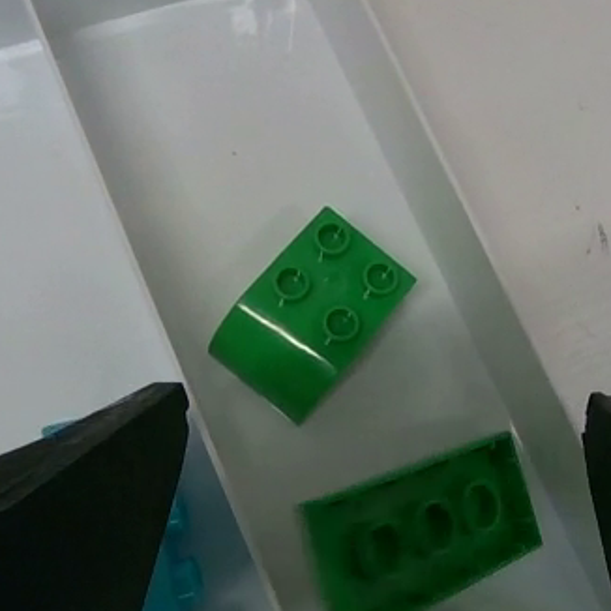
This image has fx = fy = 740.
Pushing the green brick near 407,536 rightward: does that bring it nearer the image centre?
no
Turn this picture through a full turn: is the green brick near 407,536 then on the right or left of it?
right
